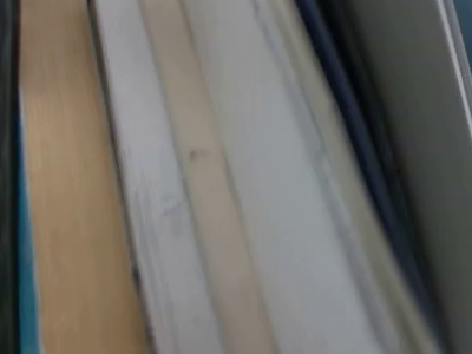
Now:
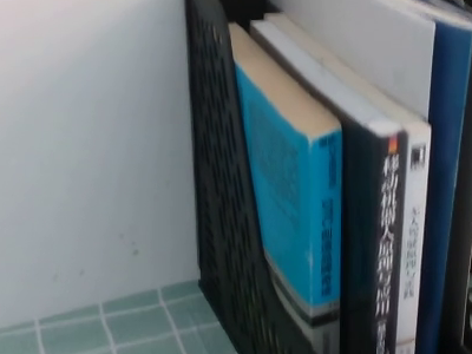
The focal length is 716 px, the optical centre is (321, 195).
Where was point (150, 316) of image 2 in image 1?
out of view
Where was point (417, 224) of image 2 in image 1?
out of view
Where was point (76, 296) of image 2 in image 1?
out of view
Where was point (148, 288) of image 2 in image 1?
out of view
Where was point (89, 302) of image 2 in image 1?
out of view
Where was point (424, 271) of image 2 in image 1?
out of view
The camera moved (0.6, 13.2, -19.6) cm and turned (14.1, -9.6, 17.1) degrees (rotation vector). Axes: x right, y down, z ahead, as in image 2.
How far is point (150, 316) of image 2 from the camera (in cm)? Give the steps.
Same point in image 1: out of view, so can't triangulate
Depth ≈ 59.7 cm
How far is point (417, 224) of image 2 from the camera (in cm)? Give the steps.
Same point in image 1: out of view, so can't triangulate
Depth ≈ 37.0 cm
